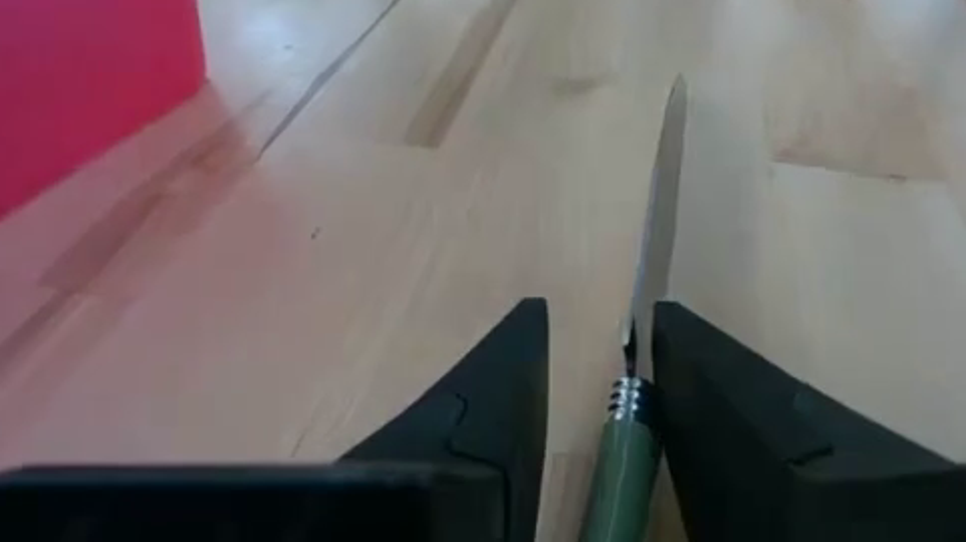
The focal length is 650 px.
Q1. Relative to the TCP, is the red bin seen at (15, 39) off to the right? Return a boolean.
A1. false

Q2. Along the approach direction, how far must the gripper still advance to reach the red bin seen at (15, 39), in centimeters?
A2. 4.7 cm

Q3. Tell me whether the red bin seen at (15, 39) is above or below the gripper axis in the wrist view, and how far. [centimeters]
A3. up: 4.4 cm

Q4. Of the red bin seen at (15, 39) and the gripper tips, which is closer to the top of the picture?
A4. the red bin seen at (15, 39)

